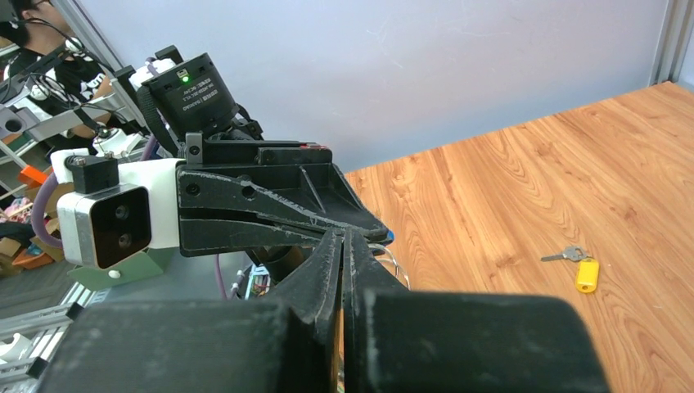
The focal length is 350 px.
Relative to the camera, the green light seen at column 186, row 79 sits at a depth of 259 mm.
From where the picture was taken, the surface at column 522, row 197 is about 567 mm away.
A string stretched from the surface at column 637, row 289 to the surface at column 522, row 197 would measure 200 mm.
The distance from the camera to the surface at column 597, row 218 is 496 mm.
The surface at column 287, row 219 sits 200 mm from the camera.
